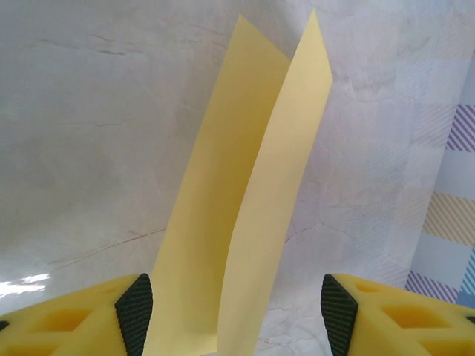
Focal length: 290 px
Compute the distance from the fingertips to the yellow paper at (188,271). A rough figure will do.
8 centimeters
